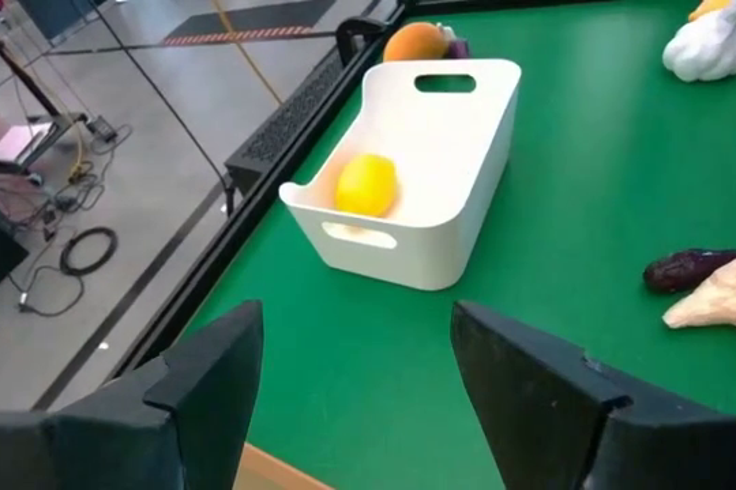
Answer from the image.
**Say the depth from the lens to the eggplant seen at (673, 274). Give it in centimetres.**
27.1

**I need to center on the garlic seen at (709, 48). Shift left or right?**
right

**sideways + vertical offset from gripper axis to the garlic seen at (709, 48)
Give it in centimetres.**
31.5 right and 8.9 up

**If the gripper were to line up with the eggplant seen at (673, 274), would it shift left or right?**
right

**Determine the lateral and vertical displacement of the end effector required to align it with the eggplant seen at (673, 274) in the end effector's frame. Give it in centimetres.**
20.8 right and 5.2 down

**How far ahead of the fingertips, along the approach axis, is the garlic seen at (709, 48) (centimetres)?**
30.8

